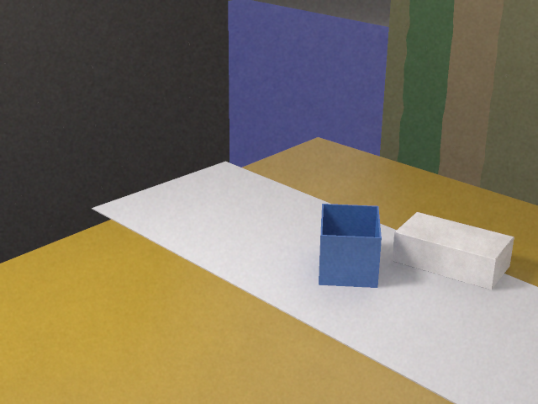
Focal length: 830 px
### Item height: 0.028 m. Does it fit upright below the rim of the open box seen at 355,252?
yes

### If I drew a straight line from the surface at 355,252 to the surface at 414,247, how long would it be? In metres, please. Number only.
0.086

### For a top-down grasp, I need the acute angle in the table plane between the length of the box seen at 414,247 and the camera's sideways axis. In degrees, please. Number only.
32

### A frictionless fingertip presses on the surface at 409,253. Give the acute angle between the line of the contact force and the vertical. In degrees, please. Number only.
90

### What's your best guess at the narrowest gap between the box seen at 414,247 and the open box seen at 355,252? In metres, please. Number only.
0.019

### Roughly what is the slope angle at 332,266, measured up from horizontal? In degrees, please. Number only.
90

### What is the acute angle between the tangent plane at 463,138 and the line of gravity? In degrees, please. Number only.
0

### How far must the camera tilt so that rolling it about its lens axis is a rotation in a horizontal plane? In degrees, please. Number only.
65

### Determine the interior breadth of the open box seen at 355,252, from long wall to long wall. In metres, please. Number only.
0.061

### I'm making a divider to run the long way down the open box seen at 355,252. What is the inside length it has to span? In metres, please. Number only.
0.077

